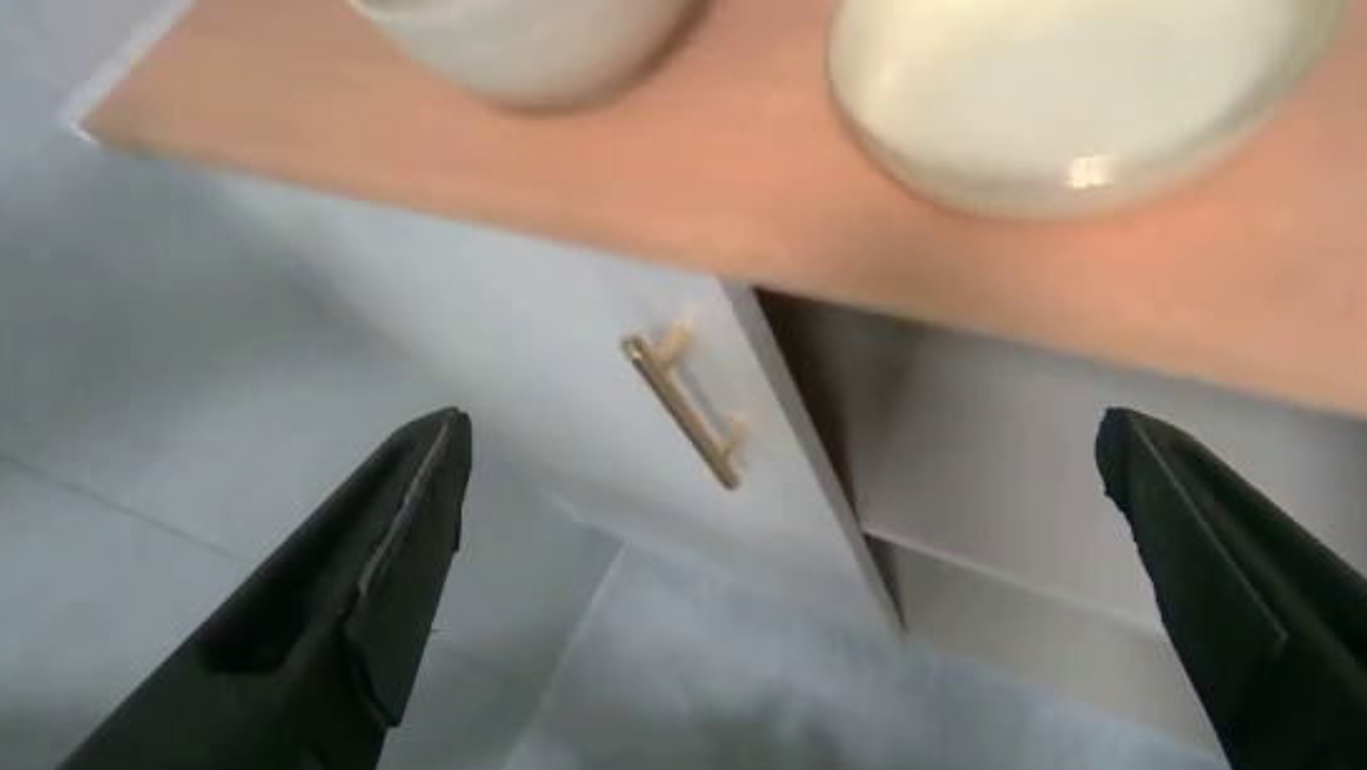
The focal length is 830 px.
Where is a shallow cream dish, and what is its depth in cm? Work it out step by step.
Position in the image: (1072, 94)
Endpoints: (844, 109), (1270, 109)
Size in the image = 1270 - 844 = 426 px
Real size ≈ 11.9 cm
Depth = focal length * real size / size in the image = 830 * 11.9 / 426 = 23.2 cm
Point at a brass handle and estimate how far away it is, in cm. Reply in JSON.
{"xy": [691, 422], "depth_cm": 42.8}
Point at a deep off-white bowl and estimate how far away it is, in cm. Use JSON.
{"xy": [533, 41], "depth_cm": 28.2}
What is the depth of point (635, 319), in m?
0.41
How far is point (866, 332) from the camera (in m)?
0.68
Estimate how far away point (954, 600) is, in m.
0.82
